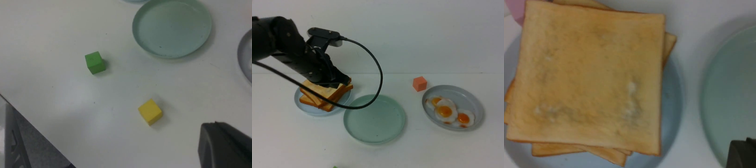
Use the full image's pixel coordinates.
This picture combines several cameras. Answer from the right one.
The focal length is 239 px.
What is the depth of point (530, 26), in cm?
21.8
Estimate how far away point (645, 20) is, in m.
0.226
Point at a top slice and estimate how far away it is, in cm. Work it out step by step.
Position in the image: (586, 79)
Edges: (516, 70), (660, 84)
Apparent size = sqrt((660 - 516)**2 + (84 - 70)**2) = 145 px
Physical size ~ 12.7 cm
Depth = focal length * physical size / apparent size = 239 * 12.7 / 145 = 20.9 cm
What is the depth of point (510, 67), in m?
0.250
